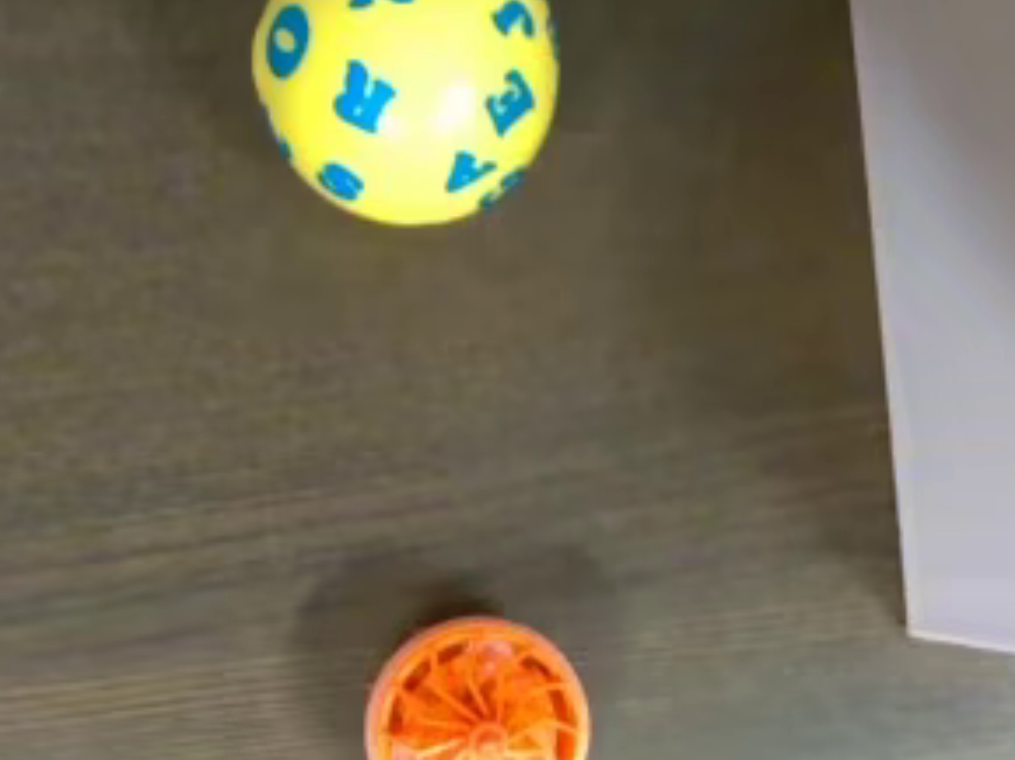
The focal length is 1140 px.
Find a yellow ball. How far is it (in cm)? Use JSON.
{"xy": [404, 36], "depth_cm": 22.4}
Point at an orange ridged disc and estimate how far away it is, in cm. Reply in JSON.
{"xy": [474, 730], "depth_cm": 25.8}
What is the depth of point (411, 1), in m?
0.223
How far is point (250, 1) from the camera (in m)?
0.283
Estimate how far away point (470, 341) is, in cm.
28.7
